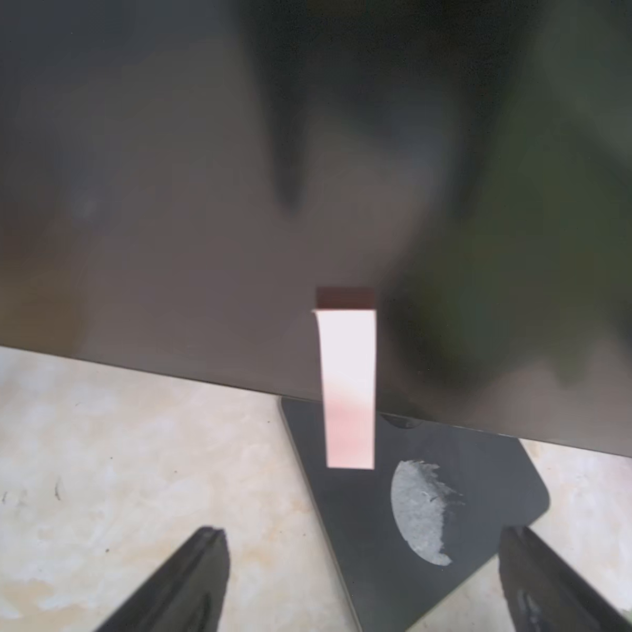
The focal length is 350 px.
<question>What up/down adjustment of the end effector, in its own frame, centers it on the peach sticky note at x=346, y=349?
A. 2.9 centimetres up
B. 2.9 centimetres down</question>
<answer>A</answer>
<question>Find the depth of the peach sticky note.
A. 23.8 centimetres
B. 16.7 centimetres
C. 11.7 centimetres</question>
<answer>C</answer>
